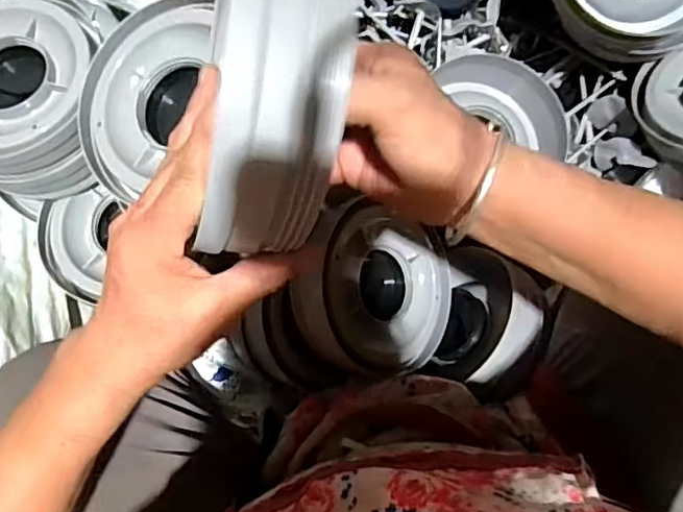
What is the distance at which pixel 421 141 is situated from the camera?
25.8 cm

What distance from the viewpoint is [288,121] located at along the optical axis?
0.222 m

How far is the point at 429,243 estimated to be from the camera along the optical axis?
1.863 ft

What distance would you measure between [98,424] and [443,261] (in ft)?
1.211

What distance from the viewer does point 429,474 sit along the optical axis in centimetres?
27.5

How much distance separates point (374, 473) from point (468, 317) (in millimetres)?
293

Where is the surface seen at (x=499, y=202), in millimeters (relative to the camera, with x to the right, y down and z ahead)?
(74, -25, 277)

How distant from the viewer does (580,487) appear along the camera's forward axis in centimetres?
27.5

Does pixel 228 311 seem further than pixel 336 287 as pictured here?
No

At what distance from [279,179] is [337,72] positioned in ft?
0.153

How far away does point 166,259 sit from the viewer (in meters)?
0.259

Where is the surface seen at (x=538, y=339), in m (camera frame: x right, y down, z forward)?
(0.171, 0.074, 0.512)

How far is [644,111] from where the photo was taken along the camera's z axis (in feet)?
1.969

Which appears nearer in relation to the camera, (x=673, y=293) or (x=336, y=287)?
(x=673, y=293)

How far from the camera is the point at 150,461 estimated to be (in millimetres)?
425

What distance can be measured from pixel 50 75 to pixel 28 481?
13.12 inches

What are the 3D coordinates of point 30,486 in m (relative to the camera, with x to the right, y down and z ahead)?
(-0.156, 0.116, 0.282)

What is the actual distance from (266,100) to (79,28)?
347mm

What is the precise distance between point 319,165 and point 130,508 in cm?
32.3

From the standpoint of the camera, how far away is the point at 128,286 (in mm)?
261
